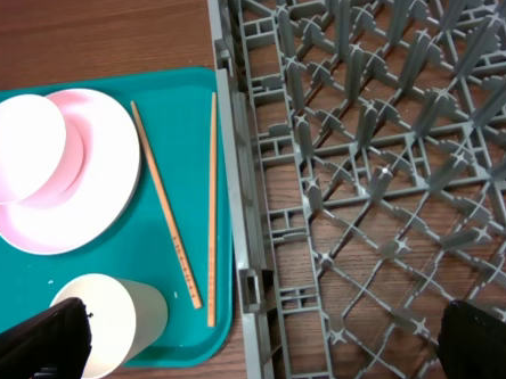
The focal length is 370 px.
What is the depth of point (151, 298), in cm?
31.9
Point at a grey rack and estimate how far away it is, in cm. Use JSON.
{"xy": [445, 93], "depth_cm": 26.6}
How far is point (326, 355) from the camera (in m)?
0.317
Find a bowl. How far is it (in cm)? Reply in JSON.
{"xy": [24, 149], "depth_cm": 42.3}
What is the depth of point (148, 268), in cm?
36.9
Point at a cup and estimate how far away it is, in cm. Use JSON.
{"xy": [125, 305], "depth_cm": 27.6}
